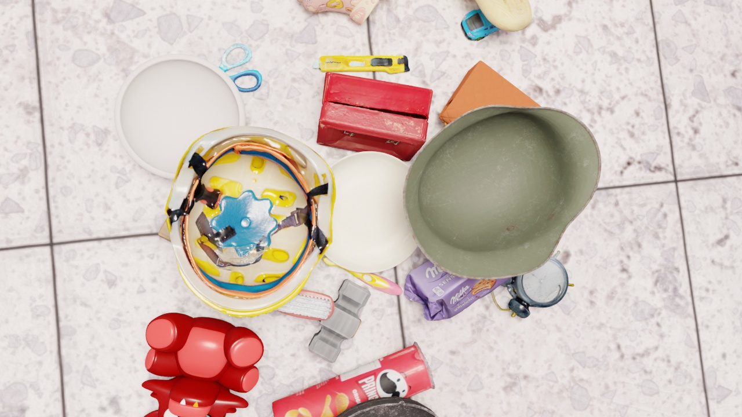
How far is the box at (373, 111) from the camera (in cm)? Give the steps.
Endpoints: (320, 109), (427, 126)
Real span: about 15.9 cm
Span in the image = sqrt((427 - 320)^2 + (126 - 109)^2) = 108 px
Focal length: about 530 px
Depth = focal length * real span / span in the image = 530 * 15.9 / 108 = 78.0 cm
